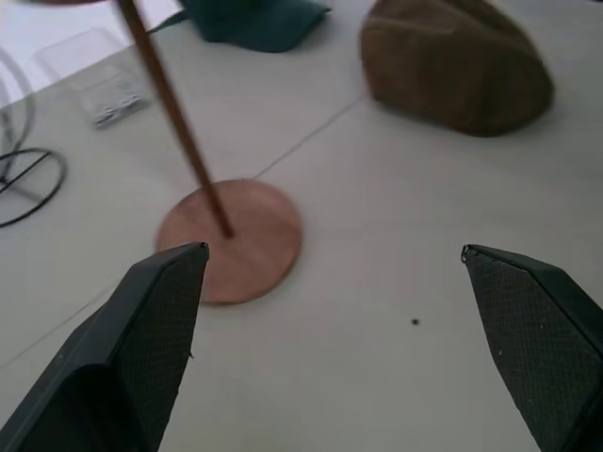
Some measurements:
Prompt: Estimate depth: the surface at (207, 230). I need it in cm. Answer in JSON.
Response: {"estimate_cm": 36.1}

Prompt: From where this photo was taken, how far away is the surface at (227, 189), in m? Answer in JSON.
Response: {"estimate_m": 0.392}

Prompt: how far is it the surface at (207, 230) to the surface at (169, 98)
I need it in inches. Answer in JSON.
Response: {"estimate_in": 6.1}

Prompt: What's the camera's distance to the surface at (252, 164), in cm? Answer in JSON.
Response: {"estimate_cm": 42.1}

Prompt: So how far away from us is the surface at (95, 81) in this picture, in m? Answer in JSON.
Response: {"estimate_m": 0.531}

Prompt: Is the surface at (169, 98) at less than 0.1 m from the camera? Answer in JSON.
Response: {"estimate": false}

